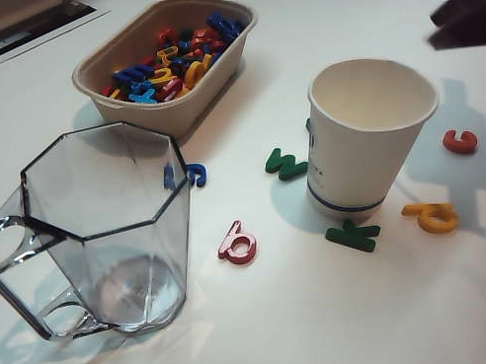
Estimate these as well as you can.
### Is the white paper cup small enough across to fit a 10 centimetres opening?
Yes.

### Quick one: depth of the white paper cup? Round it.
30 centimetres.

